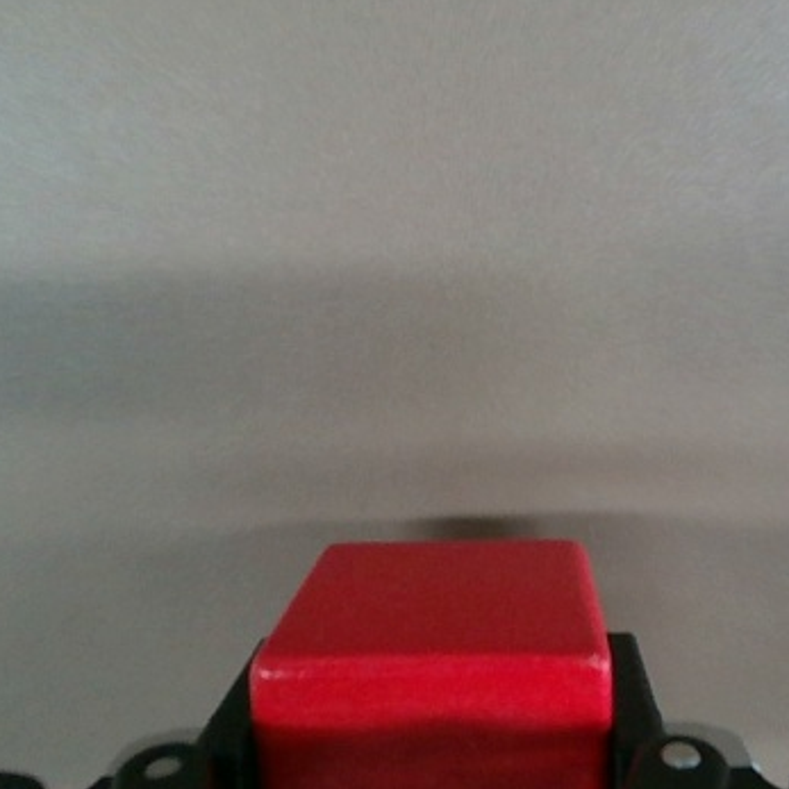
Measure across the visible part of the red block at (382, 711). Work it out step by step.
True size ~ 4.9 cm
Endpoints: (253, 711), (610, 711)
Size in pixels = 610 - 253 = 357 px
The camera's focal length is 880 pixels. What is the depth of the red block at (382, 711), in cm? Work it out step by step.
Distance = focal length * true size / size in pixels = 880 * 4.9 / 357 = 12.1 cm
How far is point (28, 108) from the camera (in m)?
0.175
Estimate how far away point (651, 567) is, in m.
0.188
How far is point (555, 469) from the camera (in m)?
0.185
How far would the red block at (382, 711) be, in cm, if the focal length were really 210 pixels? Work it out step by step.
Distance = focal length * true size / size in pixels = 210 * 4.9 / 357 = 2.9 cm
